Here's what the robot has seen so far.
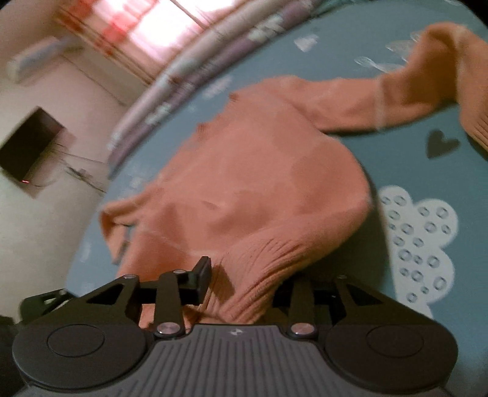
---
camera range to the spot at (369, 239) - 174 mm.
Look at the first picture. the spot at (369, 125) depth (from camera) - 210 mm.
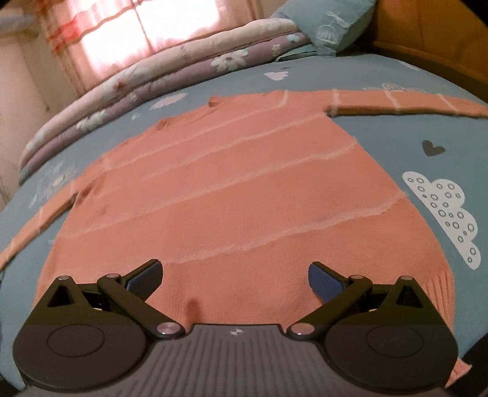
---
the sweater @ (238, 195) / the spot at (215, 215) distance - 33 mm.
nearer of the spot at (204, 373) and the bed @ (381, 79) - The spot at (204, 373).
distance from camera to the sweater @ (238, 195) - 239 mm.
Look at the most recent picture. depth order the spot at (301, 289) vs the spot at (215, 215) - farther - The spot at (215, 215).
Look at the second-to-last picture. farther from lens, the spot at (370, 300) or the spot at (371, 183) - The spot at (371, 183).
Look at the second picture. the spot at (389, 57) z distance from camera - 585 mm.
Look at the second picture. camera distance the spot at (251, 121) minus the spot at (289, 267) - 193 mm.
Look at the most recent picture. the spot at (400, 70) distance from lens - 465 mm.
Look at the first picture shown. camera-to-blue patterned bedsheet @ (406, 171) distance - 173 mm.
